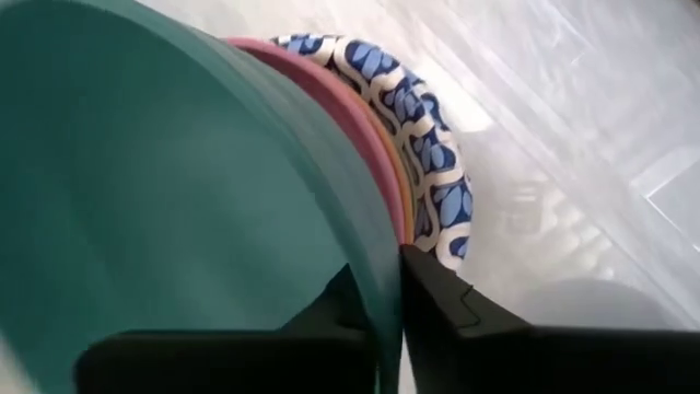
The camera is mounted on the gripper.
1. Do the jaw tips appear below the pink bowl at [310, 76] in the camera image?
yes
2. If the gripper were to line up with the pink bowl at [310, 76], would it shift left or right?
left
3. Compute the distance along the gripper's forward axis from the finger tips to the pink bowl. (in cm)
5.7 centimetres
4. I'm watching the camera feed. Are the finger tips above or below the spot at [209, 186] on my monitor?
below
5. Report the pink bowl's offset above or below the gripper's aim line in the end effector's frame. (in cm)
up 5.2 centimetres
